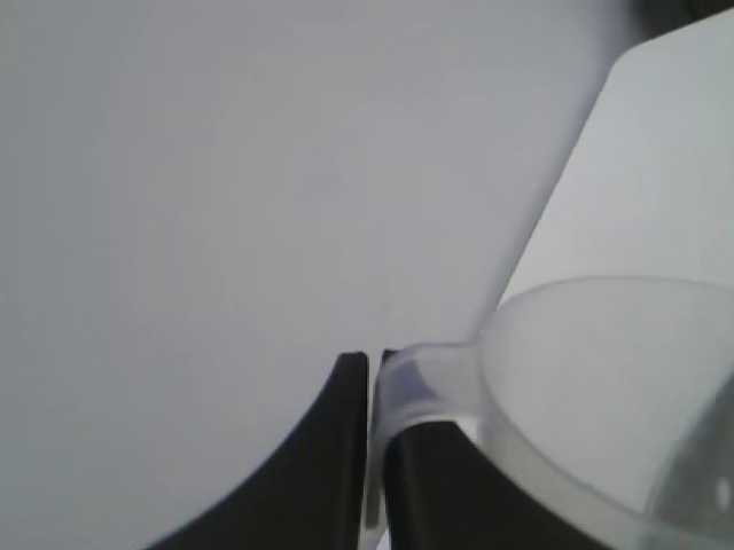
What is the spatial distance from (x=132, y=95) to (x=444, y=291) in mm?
285

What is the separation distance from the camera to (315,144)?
442 mm

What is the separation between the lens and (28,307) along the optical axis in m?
0.349

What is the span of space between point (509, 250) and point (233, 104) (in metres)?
0.299

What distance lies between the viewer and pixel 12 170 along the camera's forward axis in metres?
0.351

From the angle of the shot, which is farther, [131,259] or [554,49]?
[554,49]

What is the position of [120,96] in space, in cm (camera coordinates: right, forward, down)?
(-15.9, 37.4, -10.2)

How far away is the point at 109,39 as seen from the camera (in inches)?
14.48

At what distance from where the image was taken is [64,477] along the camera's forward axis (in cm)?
34.8

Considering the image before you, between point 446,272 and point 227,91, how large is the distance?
0.235 meters

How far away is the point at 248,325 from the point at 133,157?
133 millimetres

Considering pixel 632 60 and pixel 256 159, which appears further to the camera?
pixel 632 60

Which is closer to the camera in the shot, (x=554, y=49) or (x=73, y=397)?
(x=73, y=397)

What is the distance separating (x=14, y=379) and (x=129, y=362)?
0.198 ft

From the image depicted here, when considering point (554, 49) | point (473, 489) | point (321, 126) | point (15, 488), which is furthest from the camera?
point (554, 49)

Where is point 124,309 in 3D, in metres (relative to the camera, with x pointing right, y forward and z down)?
(-0.156, 0.371, 0.032)

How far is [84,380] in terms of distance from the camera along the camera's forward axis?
35.4 centimetres

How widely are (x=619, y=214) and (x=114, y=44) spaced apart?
422 mm

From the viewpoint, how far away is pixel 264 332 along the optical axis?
1.351 feet

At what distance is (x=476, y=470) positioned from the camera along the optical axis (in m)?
0.078

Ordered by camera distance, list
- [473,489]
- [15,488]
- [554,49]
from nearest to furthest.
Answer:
1. [473,489]
2. [15,488]
3. [554,49]

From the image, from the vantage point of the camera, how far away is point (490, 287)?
1.816 feet

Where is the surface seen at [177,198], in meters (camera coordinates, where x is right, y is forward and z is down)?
(-0.132, 0.397, -0.041)
